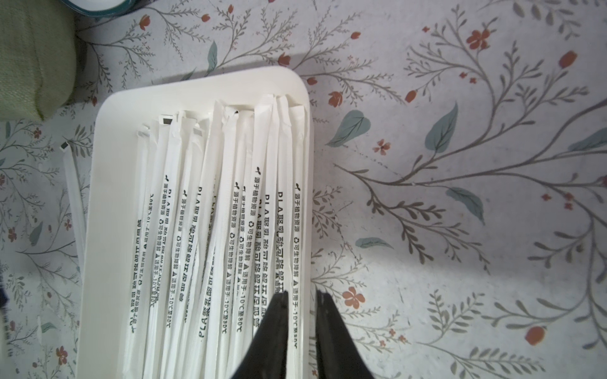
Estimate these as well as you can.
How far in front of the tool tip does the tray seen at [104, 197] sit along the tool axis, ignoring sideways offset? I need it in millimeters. 98
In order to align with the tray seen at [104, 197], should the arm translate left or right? left
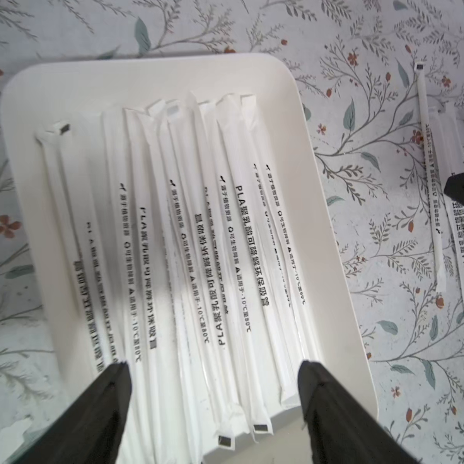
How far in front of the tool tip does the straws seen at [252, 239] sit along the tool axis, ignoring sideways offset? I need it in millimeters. 114
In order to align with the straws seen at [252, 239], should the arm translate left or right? right
